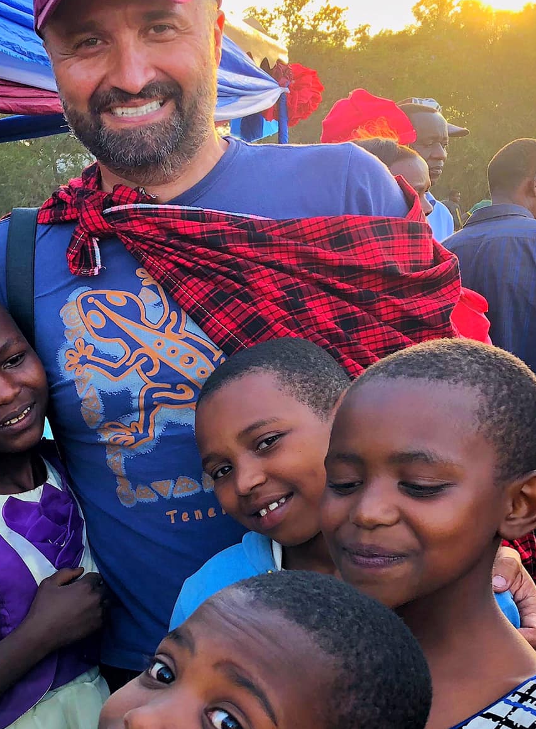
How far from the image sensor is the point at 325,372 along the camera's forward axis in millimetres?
1491

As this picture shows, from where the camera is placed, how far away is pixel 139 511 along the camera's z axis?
159 cm

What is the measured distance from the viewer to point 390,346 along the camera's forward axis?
164 centimetres

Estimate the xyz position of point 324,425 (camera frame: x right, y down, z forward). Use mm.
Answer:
(93, 101, 1440)

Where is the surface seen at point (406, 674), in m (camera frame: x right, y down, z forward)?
(0.14, 0.31, 0.87)

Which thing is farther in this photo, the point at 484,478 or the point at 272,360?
the point at 272,360

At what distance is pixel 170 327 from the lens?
5.20 ft

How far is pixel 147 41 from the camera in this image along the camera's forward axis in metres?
1.60

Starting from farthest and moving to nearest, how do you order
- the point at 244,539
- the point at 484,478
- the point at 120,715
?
the point at 244,539, the point at 484,478, the point at 120,715

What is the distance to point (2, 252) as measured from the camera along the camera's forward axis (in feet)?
5.64

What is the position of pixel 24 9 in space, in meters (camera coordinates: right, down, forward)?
(-0.91, -1.32, 3.12)

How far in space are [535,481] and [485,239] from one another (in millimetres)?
2651

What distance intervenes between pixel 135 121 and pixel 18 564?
0.85m

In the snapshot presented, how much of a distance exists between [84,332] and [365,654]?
94 cm

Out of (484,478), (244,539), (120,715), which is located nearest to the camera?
(120,715)

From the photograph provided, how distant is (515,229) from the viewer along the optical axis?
3.63 meters

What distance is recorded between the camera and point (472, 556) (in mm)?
1147

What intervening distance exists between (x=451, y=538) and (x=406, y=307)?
63cm

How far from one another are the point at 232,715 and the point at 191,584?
60 cm

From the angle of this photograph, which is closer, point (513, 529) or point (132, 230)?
point (513, 529)

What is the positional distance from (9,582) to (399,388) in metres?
0.82

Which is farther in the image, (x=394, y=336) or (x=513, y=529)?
(x=394, y=336)

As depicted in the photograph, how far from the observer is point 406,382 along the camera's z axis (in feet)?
3.79
